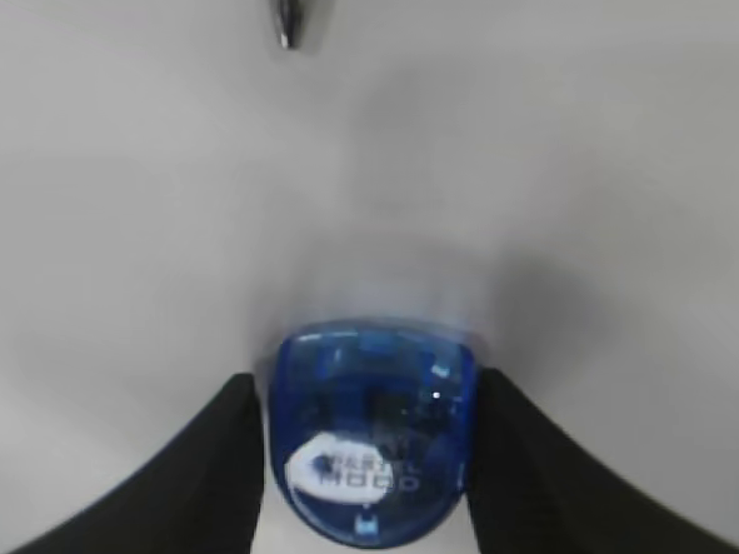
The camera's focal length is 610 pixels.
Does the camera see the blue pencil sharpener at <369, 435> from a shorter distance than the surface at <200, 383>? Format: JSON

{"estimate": true}

